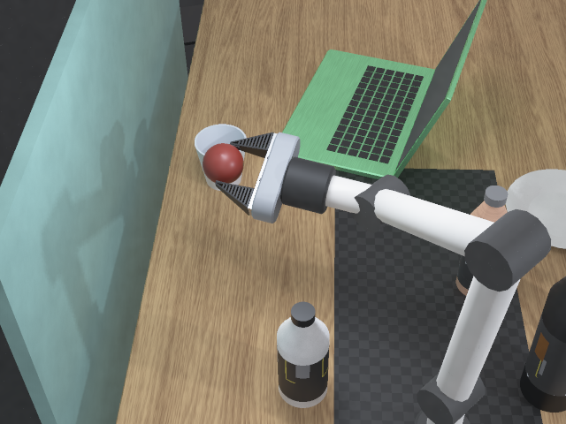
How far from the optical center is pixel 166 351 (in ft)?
3.938

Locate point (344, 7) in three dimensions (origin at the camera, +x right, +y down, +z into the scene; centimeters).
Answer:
(13.2, -44.1, 182.2)

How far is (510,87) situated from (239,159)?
70.3cm

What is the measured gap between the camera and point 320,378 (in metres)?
1.097

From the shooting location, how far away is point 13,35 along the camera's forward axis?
3084mm

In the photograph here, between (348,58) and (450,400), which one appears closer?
(450,400)

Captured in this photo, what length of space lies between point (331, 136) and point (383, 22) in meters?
0.401

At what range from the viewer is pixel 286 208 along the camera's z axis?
1398 millimetres

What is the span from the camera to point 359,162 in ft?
4.775

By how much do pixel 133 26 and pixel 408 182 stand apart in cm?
54.1

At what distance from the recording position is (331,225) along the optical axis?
53.85 inches

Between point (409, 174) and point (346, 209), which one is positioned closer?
point (346, 209)

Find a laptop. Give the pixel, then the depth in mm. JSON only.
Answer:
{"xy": [376, 107], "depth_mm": 1558}

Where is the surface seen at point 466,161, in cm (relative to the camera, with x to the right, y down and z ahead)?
(31.9, -8.8, 147.1)

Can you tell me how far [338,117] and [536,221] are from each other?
0.783 m

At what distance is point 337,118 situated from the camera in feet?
5.048

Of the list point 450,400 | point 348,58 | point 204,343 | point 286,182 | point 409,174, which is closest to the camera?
point 450,400

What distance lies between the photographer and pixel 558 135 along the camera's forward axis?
4.970 feet
